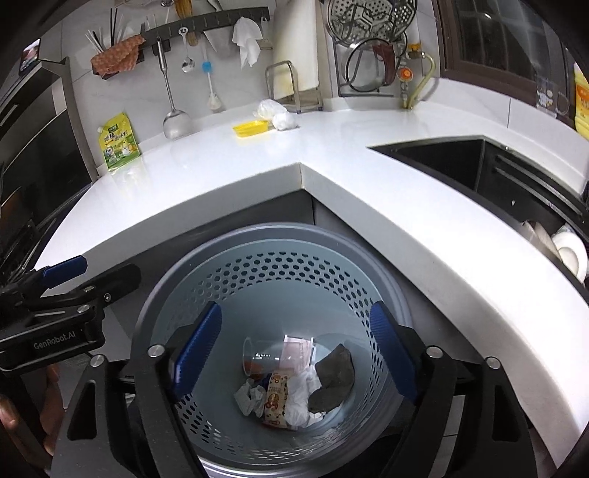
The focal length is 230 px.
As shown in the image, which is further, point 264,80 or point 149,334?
point 264,80

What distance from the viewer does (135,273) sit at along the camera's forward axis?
0.421ft

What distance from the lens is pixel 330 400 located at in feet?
0.996

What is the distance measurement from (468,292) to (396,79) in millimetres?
733

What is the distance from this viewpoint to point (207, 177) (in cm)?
25.4

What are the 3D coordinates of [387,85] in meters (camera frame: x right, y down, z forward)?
(0.280, -0.506, 0.510)

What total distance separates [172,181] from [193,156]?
0.378 feet

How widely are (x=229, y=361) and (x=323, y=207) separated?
0.291 m

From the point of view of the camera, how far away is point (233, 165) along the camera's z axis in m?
0.270

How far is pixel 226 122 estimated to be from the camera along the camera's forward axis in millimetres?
637

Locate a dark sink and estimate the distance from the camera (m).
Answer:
[449,158], 0.320 m

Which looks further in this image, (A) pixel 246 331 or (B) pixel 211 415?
(A) pixel 246 331

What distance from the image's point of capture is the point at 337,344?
1.145 feet

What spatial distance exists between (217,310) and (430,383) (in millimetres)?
97

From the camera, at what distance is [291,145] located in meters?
0.308

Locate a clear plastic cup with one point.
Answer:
(265, 355)

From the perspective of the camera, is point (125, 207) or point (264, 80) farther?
point (264, 80)

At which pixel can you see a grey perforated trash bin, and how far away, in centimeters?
[206, 272], 27.1 centimeters

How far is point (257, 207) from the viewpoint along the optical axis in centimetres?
26.7

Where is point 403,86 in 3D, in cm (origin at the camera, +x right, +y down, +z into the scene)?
(34.5, -52.7, 51.8)

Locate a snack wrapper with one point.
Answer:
(274,401)
